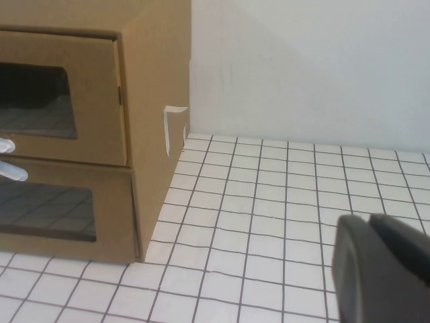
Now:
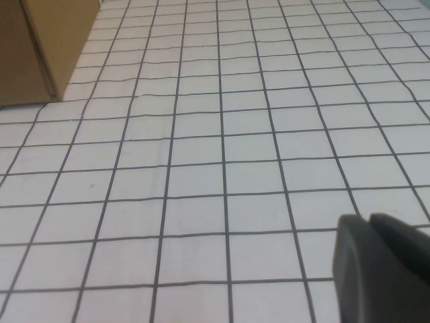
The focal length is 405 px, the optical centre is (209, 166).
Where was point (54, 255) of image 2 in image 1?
out of view
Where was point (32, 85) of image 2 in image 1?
[123, 250]
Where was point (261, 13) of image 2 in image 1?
[327, 185]
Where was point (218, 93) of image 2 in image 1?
[281, 285]
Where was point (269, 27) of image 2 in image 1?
[334, 206]
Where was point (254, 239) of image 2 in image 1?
out of view
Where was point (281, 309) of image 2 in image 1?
out of view
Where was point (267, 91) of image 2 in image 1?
[327, 293]
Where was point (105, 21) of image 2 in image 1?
[186, 166]
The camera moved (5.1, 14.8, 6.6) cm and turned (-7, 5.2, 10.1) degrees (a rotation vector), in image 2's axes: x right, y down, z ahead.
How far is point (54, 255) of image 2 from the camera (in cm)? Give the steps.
Match in image 1: out of view, so can't triangulate
Depth by eye ≈ 29.1 cm
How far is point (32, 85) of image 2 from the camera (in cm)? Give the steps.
Match in image 1: (123, 250)
Lens distortion: small
Corrected for the turn = (123, 250) rotated by (7, -5.2, -10.1) degrees = (98, 218)
Shift in y = 218 − 85 = 133 px
Pixels from centre = 218 − 166 = 52 px
Depth = (focal length × move down − pixels from centre × move ahead) / shift = (405 × 14.8 − 52 × 6.6) / 133 = (5994 − 343.2) / 133 = 5650.8 / 133 = 42.5 cm
